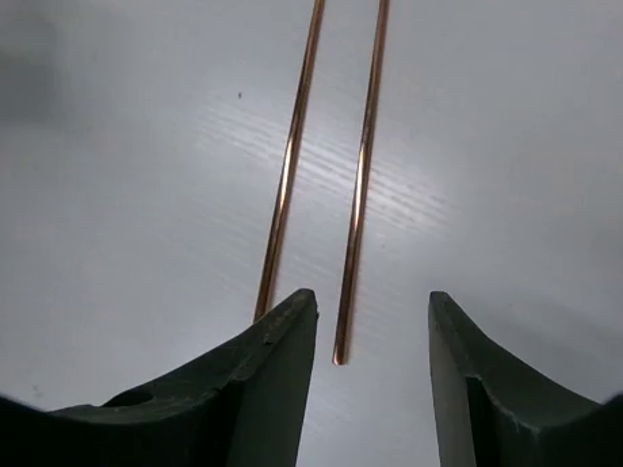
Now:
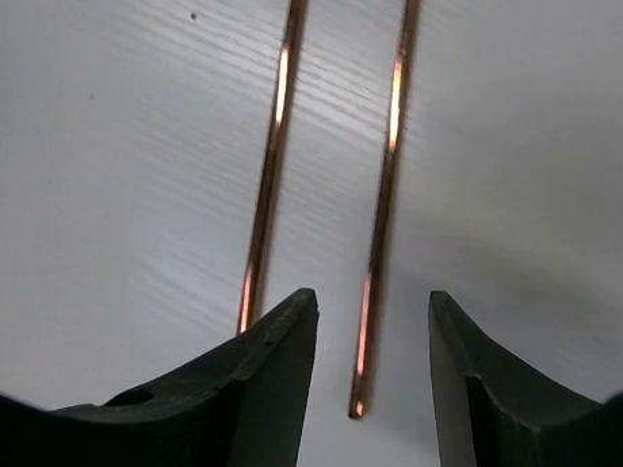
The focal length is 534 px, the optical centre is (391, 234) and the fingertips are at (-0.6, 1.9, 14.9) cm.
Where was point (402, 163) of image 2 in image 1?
[368, 203]
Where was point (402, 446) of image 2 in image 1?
[383, 388]
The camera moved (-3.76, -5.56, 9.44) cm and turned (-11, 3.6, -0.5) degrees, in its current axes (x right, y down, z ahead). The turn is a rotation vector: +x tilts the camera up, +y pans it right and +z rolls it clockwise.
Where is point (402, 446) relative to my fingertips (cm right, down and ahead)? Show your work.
Match in image 1: (383, 388)
Lens distortion: small
With the camera's turn undone = (383, 388) rotated by (11, -3.6, 0.5) degrees = (349, 282)
Parallax in y = 282 - 446 = -164 px
Pixels from centre = 282 - 234 = 48 px
Depth = (focal length * move down - pixels from centre * move ahead) / parallax = (534 * (-5.56) - 48 * 9.44) / (-164) = (-2969.04 - 453.12) / (-164) = -3422.16 / (-164) = 20.9 cm
Right of the camera = (x - centre x) * depth / focal length = (402 - 391) * 20.9 / 534 = 0.4 cm
Down from the camera = (y - centre y) * depth / focal length = (446 - 234) * 20.9 / 534 = 8.3 cm
Offset = (right, down, depth) - fingertips = (0.4, 8.3, 20.9) - (-0.6, 1.9, 14.9) = (1.0, 6.4, 6.0) cm
Between the fingers? no
